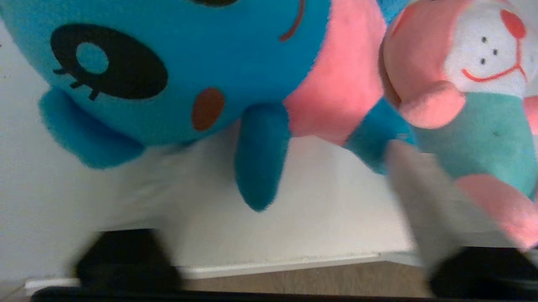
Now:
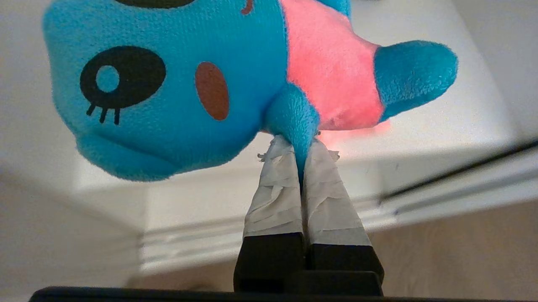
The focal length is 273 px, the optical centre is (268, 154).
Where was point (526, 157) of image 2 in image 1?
out of view
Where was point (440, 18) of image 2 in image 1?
out of view
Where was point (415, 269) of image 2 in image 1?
out of view
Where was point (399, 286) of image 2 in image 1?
out of view
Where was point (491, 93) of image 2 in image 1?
out of view
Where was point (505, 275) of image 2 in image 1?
out of view
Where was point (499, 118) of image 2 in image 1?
out of view
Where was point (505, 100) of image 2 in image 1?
out of view
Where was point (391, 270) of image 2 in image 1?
out of view
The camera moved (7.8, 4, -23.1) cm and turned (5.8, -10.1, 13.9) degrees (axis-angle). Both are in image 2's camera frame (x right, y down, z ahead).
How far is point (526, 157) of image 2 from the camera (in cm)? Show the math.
Match in image 1: out of view, so can't triangulate
Depth ≈ 49.6 cm
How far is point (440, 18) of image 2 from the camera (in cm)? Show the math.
Match in image 1: out of view, so can't triangulate
Depth ≈ 61.3 cm
